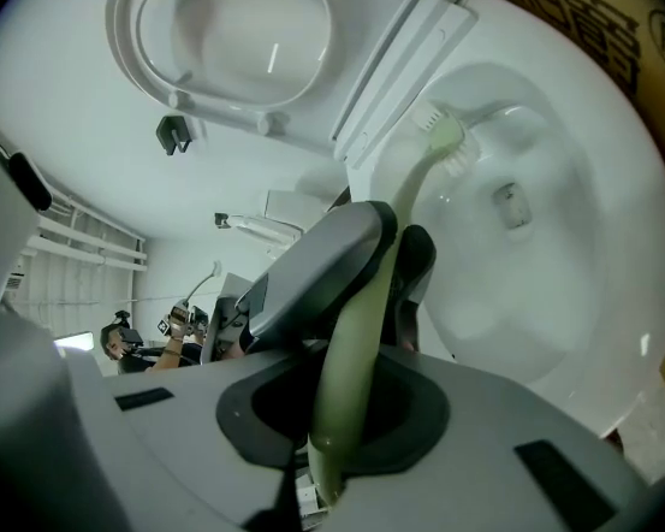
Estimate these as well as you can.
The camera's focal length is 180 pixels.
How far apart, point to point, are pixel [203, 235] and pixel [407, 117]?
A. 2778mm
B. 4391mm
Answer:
A
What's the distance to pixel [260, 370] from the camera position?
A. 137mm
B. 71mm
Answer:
B
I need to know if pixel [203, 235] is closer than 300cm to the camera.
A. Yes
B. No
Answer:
A
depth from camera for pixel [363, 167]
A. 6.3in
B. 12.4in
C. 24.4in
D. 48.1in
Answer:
B
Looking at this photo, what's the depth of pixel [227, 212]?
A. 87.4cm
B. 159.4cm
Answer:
B
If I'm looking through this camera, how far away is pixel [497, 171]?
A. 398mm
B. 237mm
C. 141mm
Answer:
B
